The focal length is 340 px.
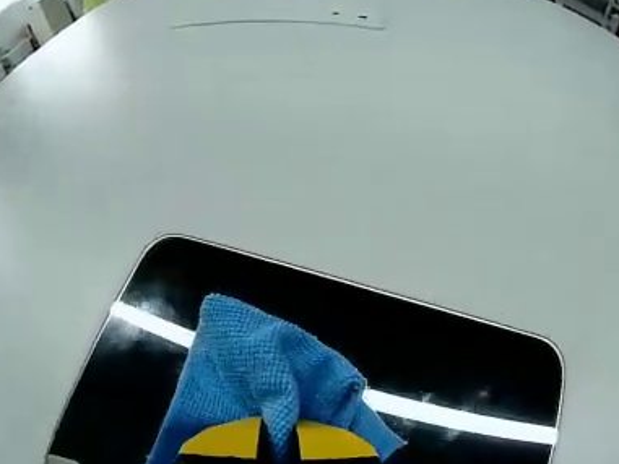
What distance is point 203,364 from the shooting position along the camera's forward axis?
115 mm

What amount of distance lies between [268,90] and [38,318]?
24.3 centimetres

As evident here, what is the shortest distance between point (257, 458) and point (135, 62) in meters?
0.427

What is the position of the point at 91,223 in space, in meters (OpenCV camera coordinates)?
(-0.145, -0.009, 0.196)

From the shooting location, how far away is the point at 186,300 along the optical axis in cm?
15.7

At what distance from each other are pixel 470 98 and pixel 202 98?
9.06 inches

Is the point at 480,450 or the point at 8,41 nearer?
the point at 480,450

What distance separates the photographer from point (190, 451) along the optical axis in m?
0.075

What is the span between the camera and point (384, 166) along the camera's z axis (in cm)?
21.0

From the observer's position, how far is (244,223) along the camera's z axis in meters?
0.188

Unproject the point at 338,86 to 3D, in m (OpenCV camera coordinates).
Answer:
(0.027, -0.120, 0.265)

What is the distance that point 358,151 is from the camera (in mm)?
218

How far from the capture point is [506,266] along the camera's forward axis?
0.547 ft

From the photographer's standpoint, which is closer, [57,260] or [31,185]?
[57,260]

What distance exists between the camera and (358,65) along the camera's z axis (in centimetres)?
28.8

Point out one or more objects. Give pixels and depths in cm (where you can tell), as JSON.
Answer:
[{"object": "dark rectangular mirror", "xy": [452, 360]}, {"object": "white table", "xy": [371, 117], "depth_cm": 24.0}, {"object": "bunched blue microfibre cloth", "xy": [265, 382], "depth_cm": 10.2}]

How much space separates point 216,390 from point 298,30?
37.9 cm

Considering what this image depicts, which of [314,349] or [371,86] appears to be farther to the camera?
[371,86]
